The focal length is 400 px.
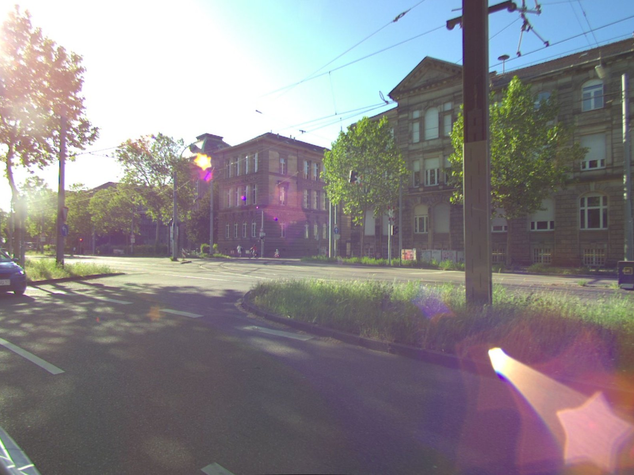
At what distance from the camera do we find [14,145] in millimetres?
18787

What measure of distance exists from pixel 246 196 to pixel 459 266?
3824cm

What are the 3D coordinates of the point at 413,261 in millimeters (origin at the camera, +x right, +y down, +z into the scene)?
(7667, 1864, 31717)

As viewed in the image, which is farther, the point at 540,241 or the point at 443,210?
the point at 443,210

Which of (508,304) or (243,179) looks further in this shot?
(243,179)

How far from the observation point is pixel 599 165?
36.0 metres

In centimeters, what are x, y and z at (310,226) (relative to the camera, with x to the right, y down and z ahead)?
(-116, -172, 6332)

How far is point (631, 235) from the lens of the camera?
95.1 ft

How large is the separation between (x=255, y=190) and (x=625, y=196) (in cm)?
4323

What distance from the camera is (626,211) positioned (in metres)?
29.1

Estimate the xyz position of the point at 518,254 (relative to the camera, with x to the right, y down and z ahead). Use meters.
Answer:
(17.04, 1.39, 33.97)

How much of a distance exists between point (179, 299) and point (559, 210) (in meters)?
31.6

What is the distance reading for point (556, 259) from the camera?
32.0m

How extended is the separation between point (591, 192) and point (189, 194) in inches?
1910

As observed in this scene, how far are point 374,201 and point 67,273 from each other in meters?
24.9

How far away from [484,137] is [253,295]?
6.39 m

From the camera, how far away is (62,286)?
48.2ft

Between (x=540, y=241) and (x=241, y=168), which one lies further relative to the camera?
(x=241, y=168)

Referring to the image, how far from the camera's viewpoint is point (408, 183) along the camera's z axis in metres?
36.9

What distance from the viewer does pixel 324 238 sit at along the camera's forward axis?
66.2 metres

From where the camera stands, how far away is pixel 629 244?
79.7ft

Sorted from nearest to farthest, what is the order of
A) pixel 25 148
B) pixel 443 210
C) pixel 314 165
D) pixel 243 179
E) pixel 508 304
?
pixel 508 304, pixel 25 148, pixel 443 210, pixel 243 179, pixel 314 165

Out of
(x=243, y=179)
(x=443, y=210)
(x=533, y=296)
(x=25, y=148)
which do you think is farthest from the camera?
(x=243, y=179)
